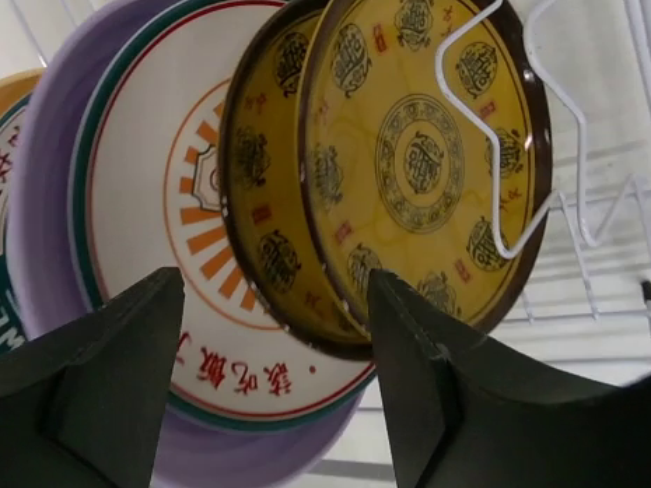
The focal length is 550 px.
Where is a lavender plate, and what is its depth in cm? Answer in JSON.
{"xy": [41, 267], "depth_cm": 16.1}
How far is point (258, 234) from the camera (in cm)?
20.3
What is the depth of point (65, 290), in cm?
17.0
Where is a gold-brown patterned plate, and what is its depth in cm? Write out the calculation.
Location: (265, 220)
Edge pixels: (270, 19), (302, 340)
Size in the image = sqrt((302 - 270)**2 + (340 - 19)**2) = 323 px
Actual size ~ 11.5 cm
Distance = focal length * actual size / size in the image = 550 * 11.5 / 323 = 19.6 cm
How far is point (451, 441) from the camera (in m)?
0.07
